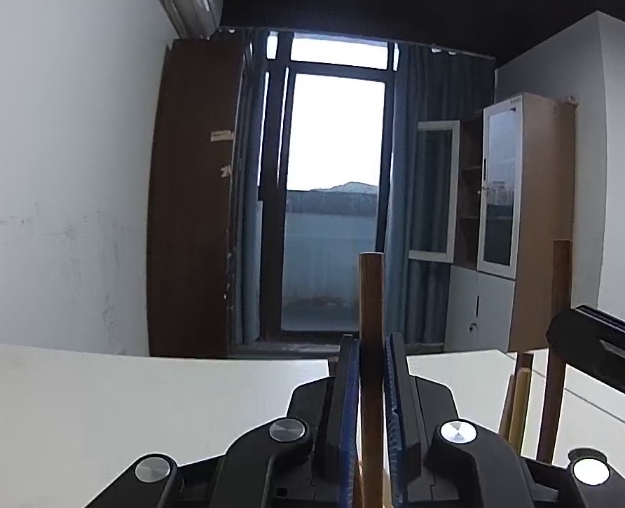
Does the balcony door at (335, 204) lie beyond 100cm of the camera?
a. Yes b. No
a
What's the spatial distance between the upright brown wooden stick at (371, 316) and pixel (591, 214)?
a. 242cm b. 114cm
a
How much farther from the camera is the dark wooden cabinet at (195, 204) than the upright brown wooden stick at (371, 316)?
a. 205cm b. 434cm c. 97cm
a
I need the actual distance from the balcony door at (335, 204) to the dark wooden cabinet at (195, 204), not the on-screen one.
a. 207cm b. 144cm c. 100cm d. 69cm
b
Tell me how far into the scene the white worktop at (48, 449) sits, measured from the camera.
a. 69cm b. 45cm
b
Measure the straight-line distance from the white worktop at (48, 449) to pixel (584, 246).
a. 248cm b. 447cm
a
